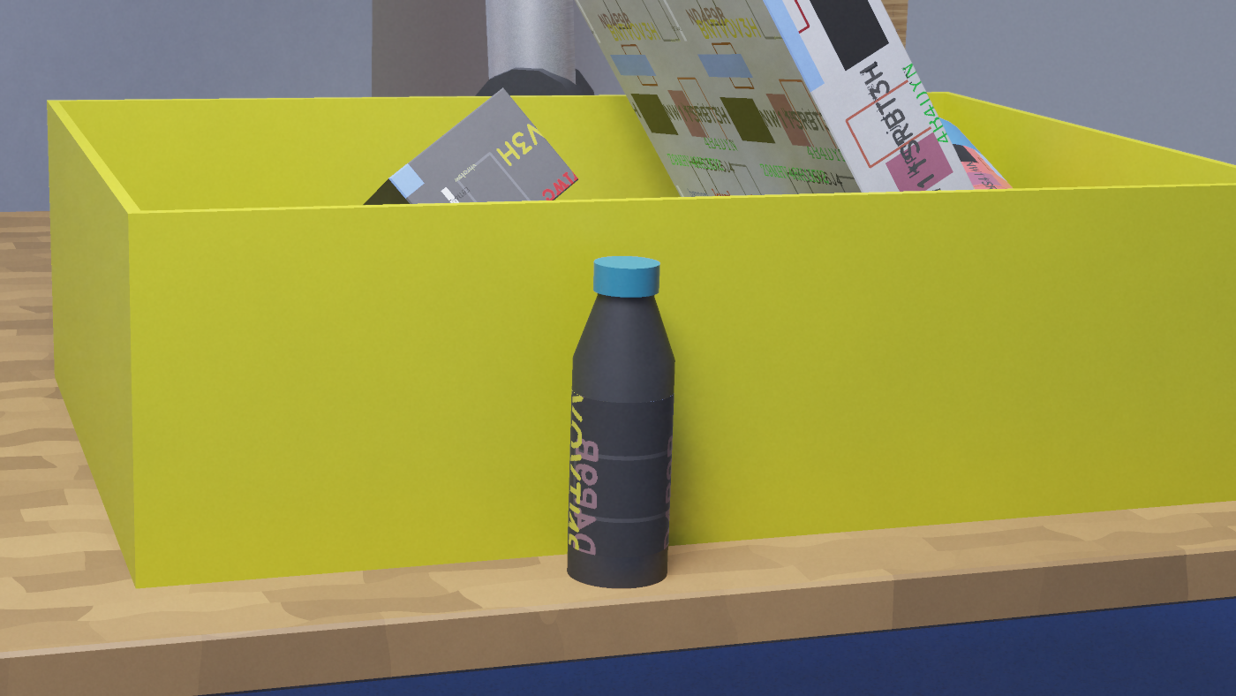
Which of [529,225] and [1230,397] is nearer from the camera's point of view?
[529,225]

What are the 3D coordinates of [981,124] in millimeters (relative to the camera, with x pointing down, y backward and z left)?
(-147, -1454, -240)

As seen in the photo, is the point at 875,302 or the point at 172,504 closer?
the point at 172,504

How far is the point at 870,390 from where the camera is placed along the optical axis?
1.085 m

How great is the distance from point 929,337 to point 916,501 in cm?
8.4

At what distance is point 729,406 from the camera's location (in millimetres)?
1062

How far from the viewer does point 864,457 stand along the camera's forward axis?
1.092 metres

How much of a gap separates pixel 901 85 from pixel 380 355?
0.306m

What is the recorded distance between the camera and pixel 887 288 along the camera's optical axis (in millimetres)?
1075

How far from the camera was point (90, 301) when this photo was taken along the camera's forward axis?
112.0 cm

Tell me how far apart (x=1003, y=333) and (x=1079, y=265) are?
0.052 metres

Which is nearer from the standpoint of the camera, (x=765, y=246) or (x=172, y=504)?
(x=172, y=504)

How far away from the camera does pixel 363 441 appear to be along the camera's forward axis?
1005mm

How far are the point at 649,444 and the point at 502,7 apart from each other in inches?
23.14

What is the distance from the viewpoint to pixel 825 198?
105.4cm

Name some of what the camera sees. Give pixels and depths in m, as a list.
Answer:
- bottle [621, 432]: 0.989 m

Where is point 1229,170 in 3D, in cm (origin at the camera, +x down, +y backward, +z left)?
(-9.6, -119.4, -33.1)

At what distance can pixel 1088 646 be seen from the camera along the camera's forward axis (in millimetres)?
2810
